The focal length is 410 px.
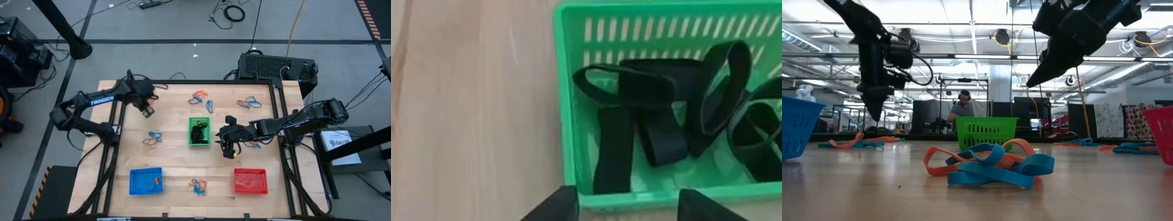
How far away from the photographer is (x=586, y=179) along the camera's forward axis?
230 millimetres

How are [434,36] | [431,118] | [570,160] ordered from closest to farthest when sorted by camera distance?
[570,160], [431,118], [434,36]

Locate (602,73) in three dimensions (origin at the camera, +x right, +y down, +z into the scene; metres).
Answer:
(0.010, -0.022, 0.256)

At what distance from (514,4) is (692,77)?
0.137m

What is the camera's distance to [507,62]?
0.269 metres

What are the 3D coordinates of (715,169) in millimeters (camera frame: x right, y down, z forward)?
(75, 34, 237)

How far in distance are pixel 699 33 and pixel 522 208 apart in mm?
143

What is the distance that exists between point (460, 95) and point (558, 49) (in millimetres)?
83

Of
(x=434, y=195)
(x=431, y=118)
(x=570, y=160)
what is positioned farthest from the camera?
(x=431, y=118)

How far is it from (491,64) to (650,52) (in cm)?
10.1

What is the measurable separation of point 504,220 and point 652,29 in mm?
134

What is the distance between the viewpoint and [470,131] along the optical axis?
24.4cm

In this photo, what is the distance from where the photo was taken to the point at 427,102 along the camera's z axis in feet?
0.824

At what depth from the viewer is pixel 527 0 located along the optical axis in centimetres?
29.6

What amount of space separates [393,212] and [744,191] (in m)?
0.178

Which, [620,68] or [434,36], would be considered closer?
[620,68]

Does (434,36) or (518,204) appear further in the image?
(434,36)

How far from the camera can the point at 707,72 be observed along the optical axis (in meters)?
0.223

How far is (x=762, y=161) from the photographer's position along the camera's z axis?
0.228 metres

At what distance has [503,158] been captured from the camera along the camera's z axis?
23.6 centimetres

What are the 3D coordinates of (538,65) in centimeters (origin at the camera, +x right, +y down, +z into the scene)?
(-3.1, -2.8, 26.9)

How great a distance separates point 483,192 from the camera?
0.226 meters
